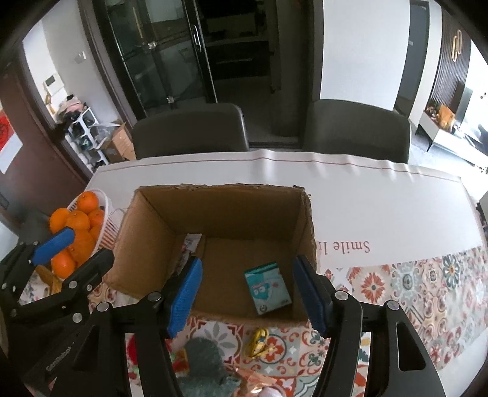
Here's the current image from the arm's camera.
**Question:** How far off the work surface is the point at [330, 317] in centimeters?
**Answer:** 23.9

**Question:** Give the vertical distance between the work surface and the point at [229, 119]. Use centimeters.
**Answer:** 8.1

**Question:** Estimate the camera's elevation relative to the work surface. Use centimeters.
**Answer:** 31.9

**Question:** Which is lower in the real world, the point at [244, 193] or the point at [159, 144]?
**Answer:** point at [159, 144]

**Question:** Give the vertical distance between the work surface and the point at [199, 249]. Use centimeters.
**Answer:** 2.2

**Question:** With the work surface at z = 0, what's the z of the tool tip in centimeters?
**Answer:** 19.1

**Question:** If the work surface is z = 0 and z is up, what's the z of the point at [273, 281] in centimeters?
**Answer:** 4.1

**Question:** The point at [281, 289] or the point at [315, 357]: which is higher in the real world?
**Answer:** point at [281, 289]

